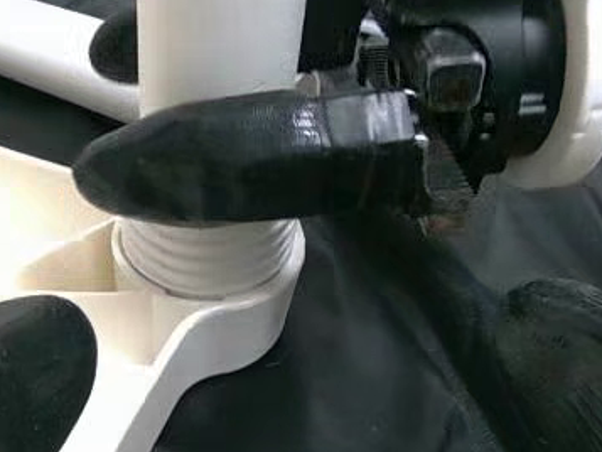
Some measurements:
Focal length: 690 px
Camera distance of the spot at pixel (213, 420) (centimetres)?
About 18.4 centimetres.
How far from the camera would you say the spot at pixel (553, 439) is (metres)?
I'd estimate 0.084 metres.
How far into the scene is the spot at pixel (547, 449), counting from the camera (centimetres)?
That's 8.7 centimetres.
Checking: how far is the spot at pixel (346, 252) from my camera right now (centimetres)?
About 24.1 centimetres from the camera.
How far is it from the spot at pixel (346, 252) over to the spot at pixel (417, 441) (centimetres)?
About 7.4 centimetres.
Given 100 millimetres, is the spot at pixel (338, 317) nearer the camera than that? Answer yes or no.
No.
